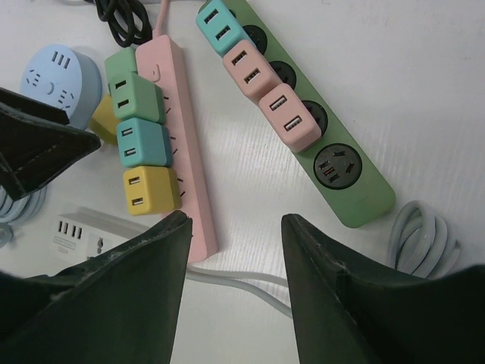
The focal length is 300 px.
**Does reaching the yellow USB plug at 152,192 mean moving the hand left or right?**
left

**How much reach is still needed along the approach axis to get level with the yellow USB plug at 152,192 in mm? Leave out the unit.**
69

**Is the green power strip at 359,197 beyond where the jaws end up after a 110 millimeters advance along their pointing direction?**
no

**Is the green power strip at 359,197 within 50 millimeters of the gripper's line of approach?**
no

**Tell me how far the end effector's fingertips are from the pink power strip at 161,64. [mm] Leave out the unit.**
216

